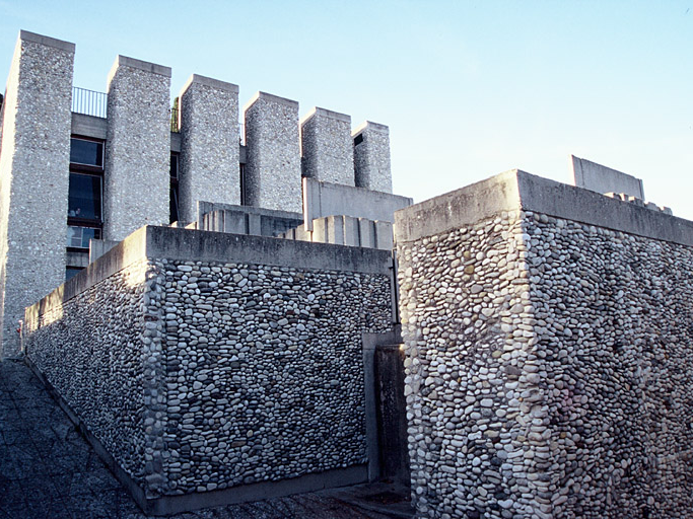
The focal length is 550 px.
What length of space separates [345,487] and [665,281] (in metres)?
6.52

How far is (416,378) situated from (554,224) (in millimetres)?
2697

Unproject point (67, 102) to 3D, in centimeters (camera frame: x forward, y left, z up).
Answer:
(2199, 1118, 628)

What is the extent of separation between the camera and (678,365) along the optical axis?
8104 mm

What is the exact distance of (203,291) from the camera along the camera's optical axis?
938cm

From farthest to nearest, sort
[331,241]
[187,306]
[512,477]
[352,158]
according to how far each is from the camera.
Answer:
[352,158], [331,241], [187,306], [512,477]

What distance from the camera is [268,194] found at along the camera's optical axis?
89.1 ft

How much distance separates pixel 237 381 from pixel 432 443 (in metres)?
3.74

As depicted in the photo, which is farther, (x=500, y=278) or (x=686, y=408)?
(x=686, y=408)

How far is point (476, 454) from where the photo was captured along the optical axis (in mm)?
6714

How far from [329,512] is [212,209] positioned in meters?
8.65

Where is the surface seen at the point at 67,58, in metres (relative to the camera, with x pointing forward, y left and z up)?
(22.19, 11.28, 8.14)

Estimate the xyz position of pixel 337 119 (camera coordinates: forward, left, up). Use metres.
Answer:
(30.79, 0.52, 7.80)

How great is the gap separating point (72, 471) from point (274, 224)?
6.77 m

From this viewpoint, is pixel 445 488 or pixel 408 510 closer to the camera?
pixel 445 488

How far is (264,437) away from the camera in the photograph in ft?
31.4

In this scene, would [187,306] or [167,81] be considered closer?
[187,306]

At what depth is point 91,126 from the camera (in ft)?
77.1

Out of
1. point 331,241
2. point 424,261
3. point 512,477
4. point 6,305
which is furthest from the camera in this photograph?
point 6,305

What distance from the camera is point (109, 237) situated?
884 inches

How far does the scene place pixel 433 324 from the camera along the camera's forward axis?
7.48 metres

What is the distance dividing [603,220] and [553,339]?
2.09m

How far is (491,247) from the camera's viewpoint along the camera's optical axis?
6.92 m
